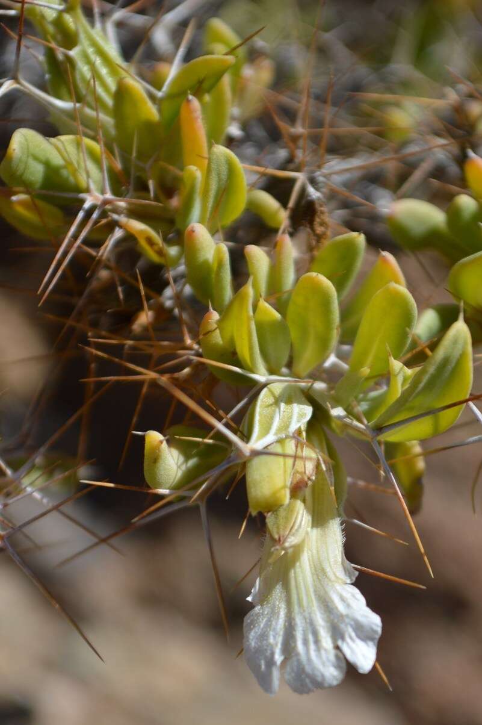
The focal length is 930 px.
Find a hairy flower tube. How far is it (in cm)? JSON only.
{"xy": [309, 607], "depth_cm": 10.3}
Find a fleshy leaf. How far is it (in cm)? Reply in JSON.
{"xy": [312, 322], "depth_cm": 11.4}
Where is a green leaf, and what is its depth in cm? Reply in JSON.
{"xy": [433, 389], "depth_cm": 10.7}
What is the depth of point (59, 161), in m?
0.12
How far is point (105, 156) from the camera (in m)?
0.13
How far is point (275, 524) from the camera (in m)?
0.11
